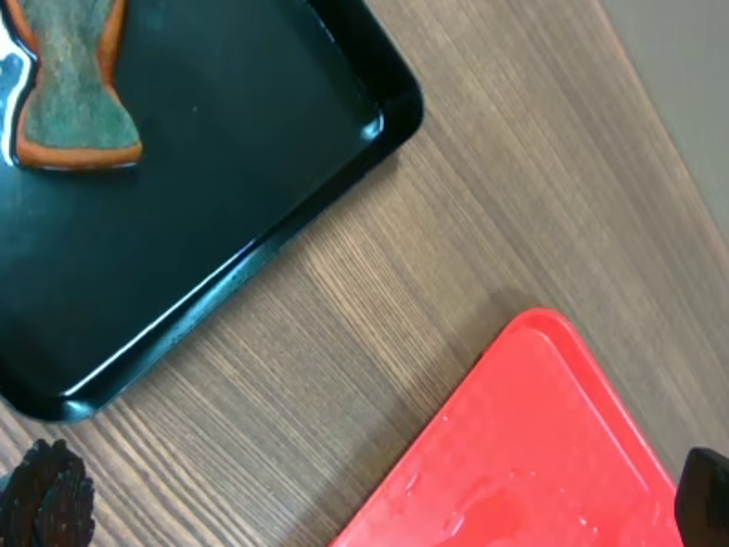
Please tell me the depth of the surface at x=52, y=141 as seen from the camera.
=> ~10.7 in
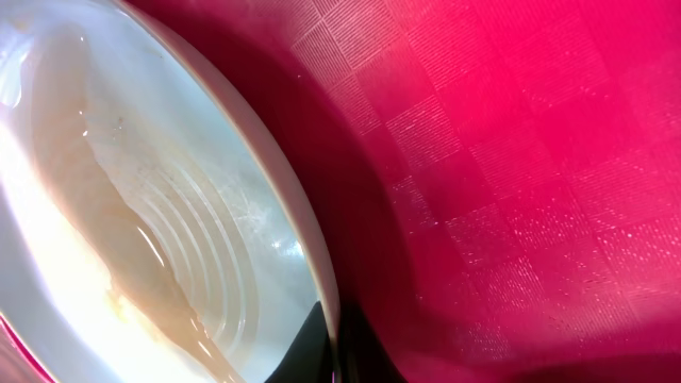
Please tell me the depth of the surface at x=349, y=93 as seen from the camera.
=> ~2.9 in
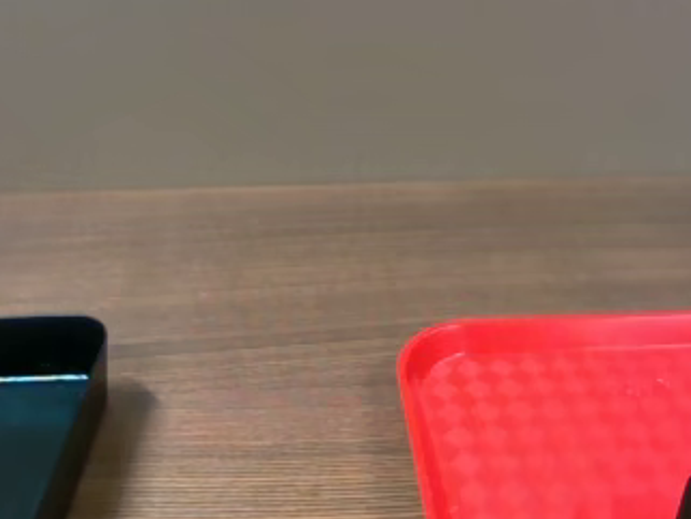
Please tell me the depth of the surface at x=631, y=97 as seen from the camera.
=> ~23.7 in
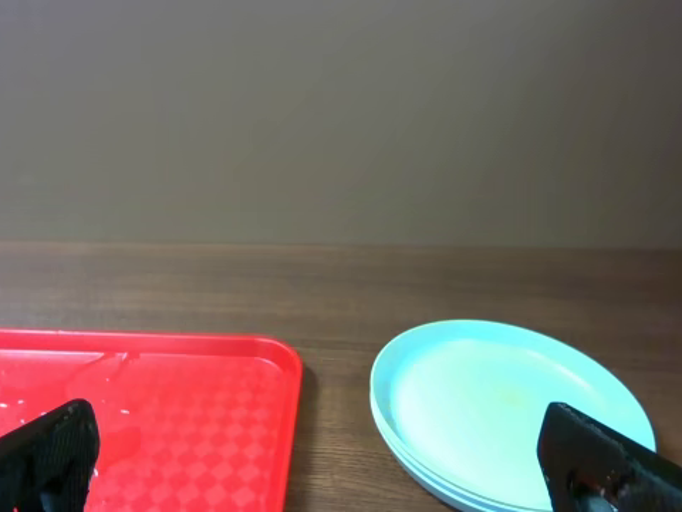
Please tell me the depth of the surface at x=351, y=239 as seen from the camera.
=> ~25.1 in
